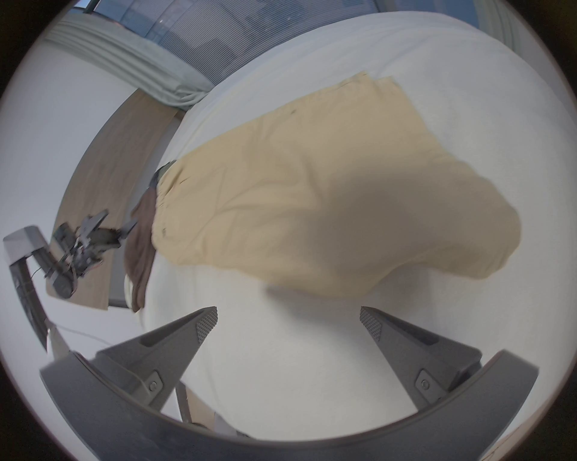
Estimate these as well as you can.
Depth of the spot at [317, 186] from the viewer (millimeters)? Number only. 146
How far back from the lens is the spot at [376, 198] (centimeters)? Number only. 11.4
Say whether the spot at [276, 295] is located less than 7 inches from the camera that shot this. Yes.
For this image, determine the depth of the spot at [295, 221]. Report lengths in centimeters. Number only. 14.7
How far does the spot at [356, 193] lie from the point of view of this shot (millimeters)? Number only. 124
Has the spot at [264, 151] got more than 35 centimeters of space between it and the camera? No.
